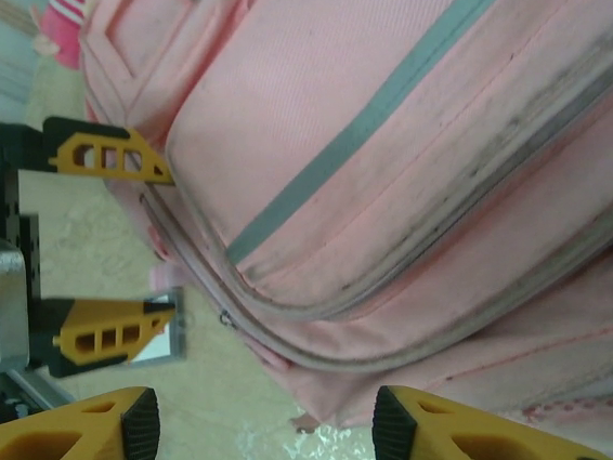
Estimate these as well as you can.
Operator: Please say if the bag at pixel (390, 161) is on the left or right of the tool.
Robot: right
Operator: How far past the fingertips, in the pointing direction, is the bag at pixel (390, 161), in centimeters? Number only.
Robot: 7.6
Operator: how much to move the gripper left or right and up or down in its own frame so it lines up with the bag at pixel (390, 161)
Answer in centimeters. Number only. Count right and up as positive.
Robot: [4.2, 3.4]
